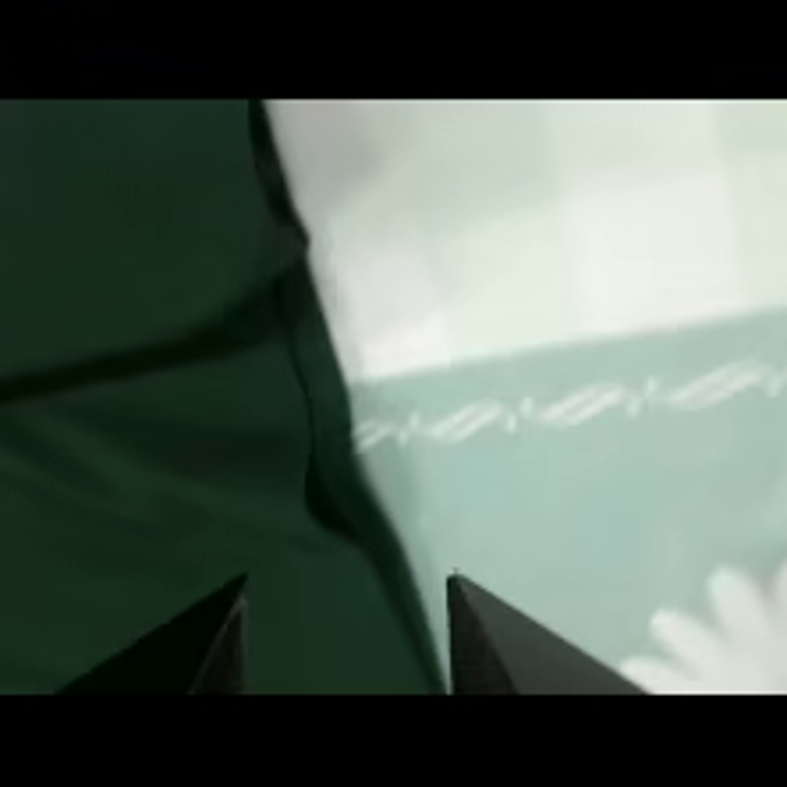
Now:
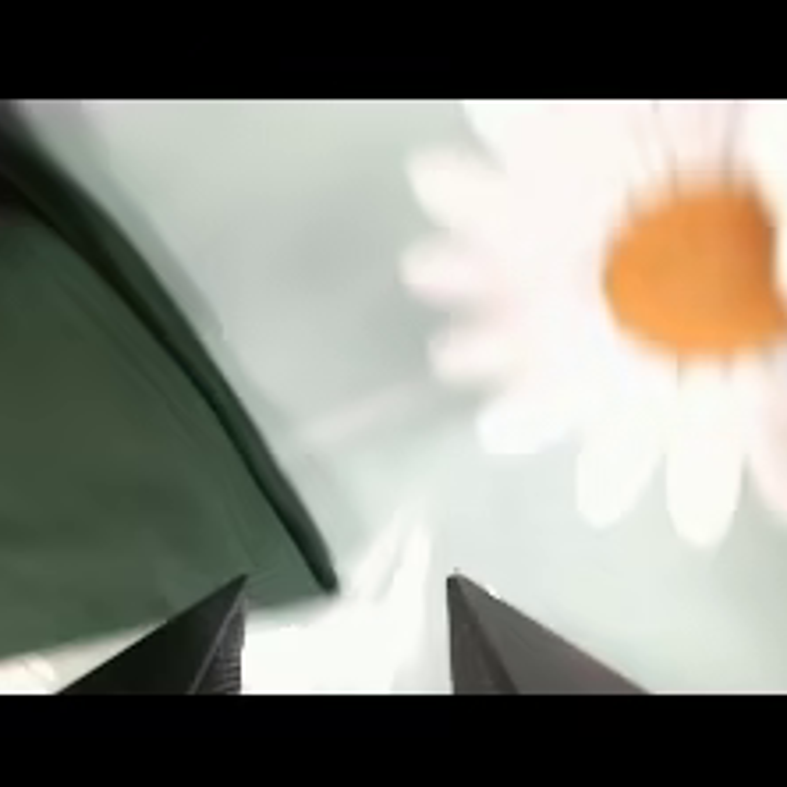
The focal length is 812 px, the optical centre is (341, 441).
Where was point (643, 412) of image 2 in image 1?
out of view
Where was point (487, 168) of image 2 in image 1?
[690, 629]
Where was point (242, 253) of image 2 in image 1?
hidden
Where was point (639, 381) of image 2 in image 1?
out of view
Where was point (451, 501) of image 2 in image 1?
out of view
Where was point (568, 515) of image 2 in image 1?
out of view
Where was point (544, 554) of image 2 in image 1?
out of view
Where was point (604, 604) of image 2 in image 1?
out of view
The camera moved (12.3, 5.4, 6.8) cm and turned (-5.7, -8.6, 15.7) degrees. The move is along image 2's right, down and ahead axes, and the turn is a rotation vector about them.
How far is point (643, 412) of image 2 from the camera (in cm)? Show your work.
Match in image 1: out of view, so can't triangulate
Estimated depth ≈ 18.3 cm
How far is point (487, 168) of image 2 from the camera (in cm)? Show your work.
Match in image 1: (690, 629)
Lens distortion: small
Corrected for the turn = (690, 629) rotated by (5.7, 8.6, -15.7) degrees = (869, 433)
Parallax in x = 869 − 487 = 382 px
Pixels from centre = 869 − 341 = 528 px
Depth = (focal length × move right − pixels from centre × move ahead) ÷ parallax = (812 × 12.3 − 528 × 6.8) ÷ 382 = (9987.6 − 3590.4) ÷ 382 = 6397.2 ÷ 382 = 16.7 cm
